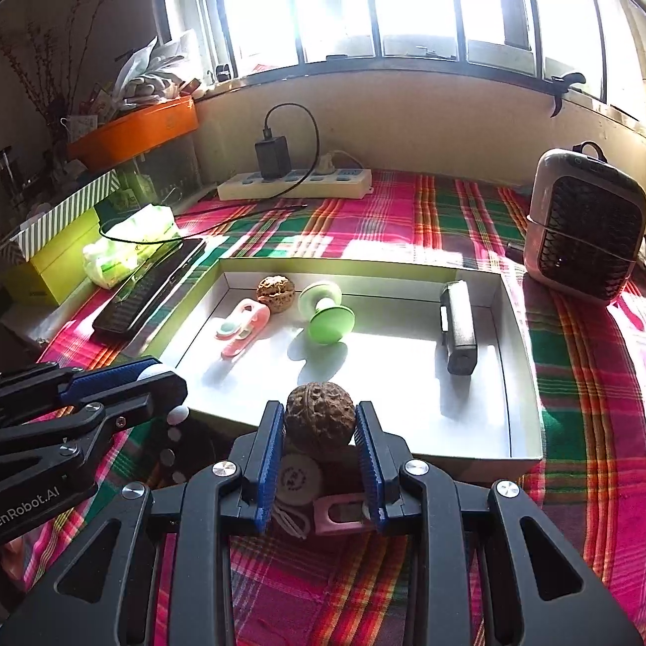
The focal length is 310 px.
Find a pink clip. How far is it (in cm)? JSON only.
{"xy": [250, 315], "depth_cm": 22.4}
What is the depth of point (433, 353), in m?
0.202
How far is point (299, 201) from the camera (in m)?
0.427
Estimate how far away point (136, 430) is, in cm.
19.1
